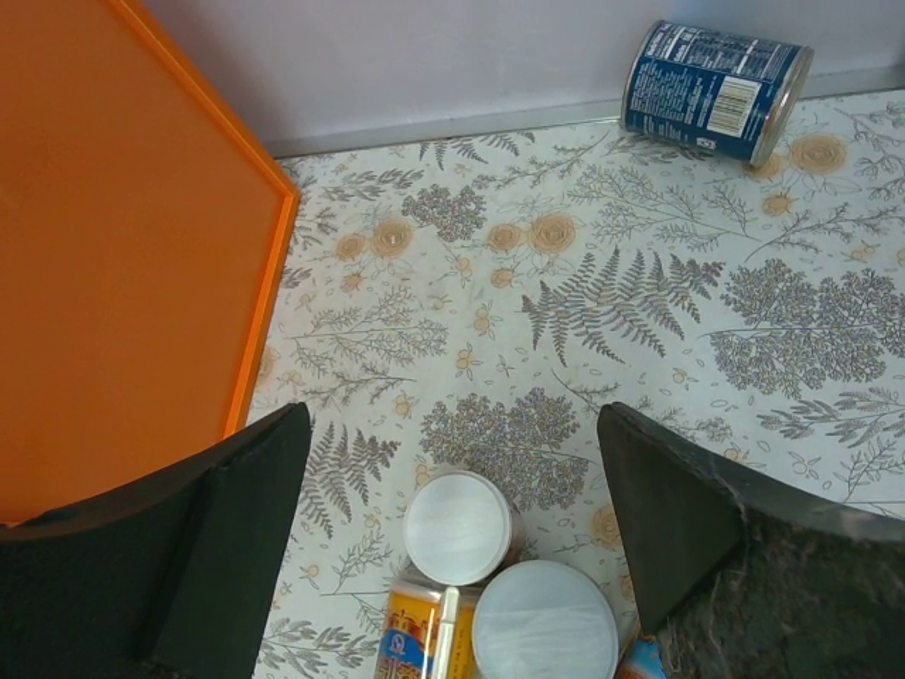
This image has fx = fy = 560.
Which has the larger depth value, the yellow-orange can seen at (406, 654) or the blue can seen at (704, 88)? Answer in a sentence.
Out of the yellow-orange can seen at (406, 654) and the blue can seen at (704, 88), the one further from the camera is the blue can.

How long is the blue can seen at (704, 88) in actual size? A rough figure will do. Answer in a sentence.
The physical length of the blue can seen at (704, 88) comes to roughly 12 centimeters.

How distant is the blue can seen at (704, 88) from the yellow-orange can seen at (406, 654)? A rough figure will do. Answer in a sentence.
The distance from the yellow-orange can seen at (406, 654) to the blue can seen at (704, 88) is 43 centimeters.

